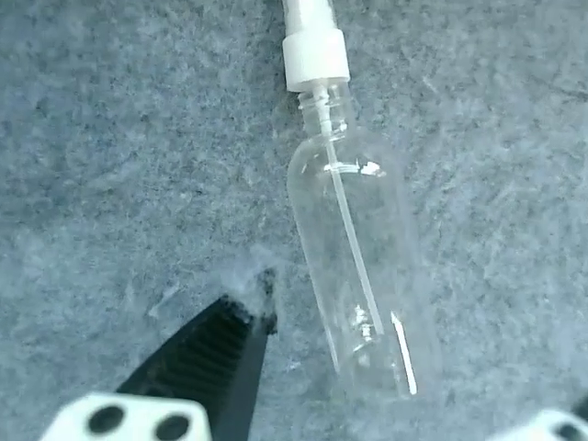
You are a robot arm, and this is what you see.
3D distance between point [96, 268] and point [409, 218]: 129 mm
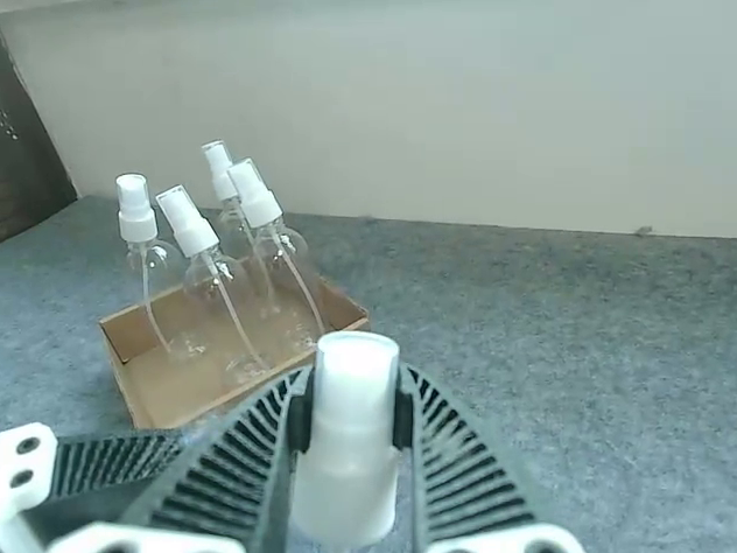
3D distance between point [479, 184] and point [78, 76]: 494 mm
